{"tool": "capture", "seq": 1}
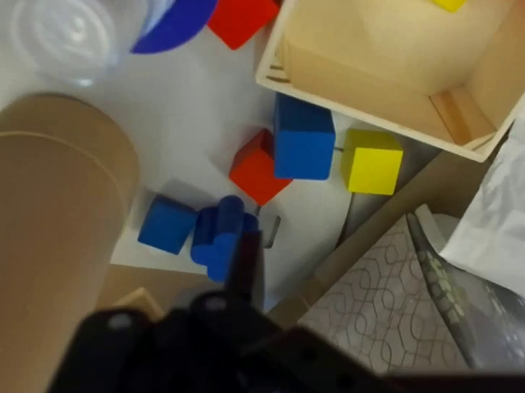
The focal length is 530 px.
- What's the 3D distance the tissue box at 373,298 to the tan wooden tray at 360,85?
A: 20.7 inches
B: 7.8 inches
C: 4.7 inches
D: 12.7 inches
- C
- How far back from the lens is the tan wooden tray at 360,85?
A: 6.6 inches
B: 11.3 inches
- B
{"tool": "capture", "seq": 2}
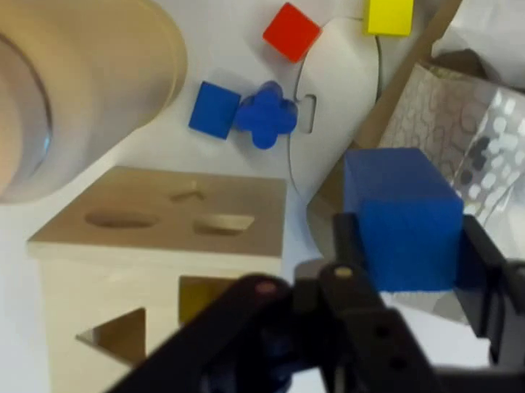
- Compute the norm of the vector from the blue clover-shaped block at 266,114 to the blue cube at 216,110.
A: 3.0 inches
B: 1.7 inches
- B
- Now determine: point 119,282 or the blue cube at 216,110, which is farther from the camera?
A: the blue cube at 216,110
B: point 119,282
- A
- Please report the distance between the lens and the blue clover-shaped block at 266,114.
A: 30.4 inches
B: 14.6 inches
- B
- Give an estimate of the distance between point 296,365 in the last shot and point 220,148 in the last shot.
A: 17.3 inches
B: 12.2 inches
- B
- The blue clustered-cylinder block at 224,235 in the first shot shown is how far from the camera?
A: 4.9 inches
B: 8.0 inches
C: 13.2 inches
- C
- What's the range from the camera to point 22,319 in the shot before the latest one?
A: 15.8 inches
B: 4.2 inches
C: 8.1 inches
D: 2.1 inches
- C
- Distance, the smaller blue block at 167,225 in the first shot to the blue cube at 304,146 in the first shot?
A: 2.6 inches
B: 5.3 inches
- B
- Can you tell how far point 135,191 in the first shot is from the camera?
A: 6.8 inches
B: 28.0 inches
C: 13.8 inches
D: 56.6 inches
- C
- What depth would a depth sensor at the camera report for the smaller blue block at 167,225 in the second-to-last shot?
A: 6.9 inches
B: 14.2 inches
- B
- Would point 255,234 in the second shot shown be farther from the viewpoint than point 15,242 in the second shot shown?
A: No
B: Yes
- A
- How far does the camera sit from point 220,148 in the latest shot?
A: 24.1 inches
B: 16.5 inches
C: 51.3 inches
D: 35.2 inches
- B
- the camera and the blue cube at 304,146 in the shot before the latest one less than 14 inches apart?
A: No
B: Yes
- B
